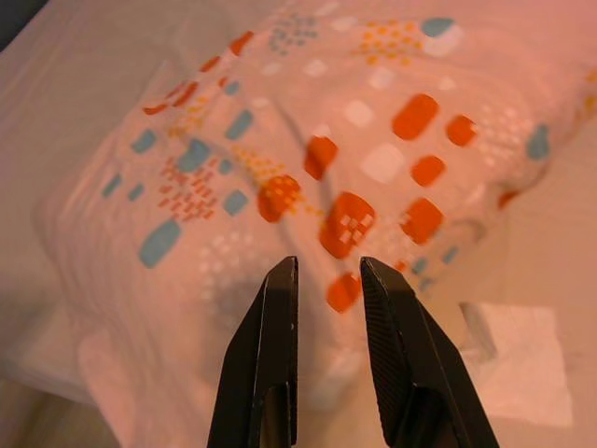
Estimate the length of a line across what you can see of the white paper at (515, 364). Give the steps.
Real size ≈ 9.2 cm
Edge pixels: (514, 305), (517, 420)
Size in pixels = √((517 − 514)² + (420 − 305)²) = 115 px
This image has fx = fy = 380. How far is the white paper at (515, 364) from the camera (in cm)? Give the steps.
Depth = focal length × real size / size in pixels = 380 × 9.2 / 115 = 30.4 cm
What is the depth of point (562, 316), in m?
0.338
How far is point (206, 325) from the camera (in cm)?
25.5
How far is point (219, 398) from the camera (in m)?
0.068
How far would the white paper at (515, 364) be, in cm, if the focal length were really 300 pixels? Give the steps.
Depth = focal length × real size / size in pixels = 300 × 9.2 / 115 = 24.0 cm
